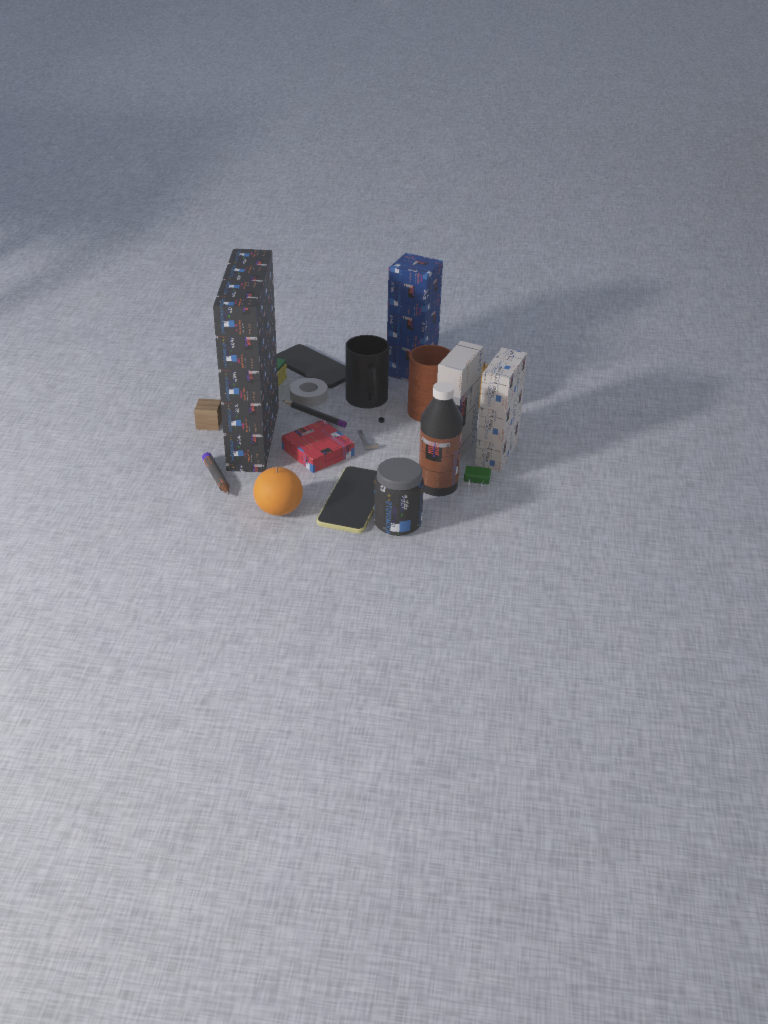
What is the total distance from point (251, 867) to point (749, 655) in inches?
26.75

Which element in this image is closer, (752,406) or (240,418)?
(240,418)

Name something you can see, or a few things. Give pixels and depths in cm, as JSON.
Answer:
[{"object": "box", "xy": [317, 445], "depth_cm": 170.0}]

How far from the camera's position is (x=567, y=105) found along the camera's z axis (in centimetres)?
320.2

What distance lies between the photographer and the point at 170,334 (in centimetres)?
203.3

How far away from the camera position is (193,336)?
202.9cm

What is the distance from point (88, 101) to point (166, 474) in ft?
6.291

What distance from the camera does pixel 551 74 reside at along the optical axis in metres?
3.457

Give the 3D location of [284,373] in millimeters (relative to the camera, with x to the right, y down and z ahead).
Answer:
(-173, -240, 1897)

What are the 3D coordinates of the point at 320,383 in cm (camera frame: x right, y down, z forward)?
(-10.8, -21.9, 186.5)

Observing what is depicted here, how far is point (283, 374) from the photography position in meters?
1.894

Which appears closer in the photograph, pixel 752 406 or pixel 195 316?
pixel 752 406

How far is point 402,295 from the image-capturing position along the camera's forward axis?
1822 millimetres

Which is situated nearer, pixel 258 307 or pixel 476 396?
pixel 258 307

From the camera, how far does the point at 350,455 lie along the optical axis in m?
1.719

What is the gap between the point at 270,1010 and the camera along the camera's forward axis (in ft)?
3.289

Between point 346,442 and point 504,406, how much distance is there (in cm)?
25.6

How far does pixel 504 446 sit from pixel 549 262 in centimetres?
79.0
